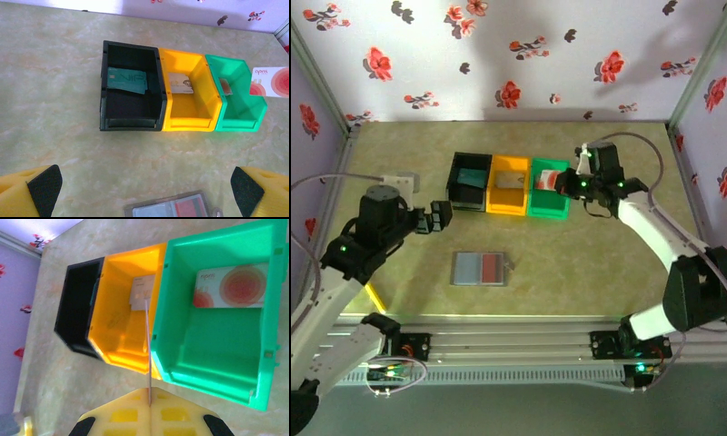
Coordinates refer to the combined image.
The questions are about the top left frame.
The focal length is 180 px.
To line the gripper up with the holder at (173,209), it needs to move 4.8 cm to the right.
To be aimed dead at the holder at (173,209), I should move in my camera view down.
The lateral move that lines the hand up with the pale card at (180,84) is 8.4 cm to the right.
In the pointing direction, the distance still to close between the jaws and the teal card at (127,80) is 32.1 cm.
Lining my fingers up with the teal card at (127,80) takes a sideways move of 4.7 cm to the left.
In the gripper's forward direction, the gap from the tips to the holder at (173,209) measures 11.4 cm.
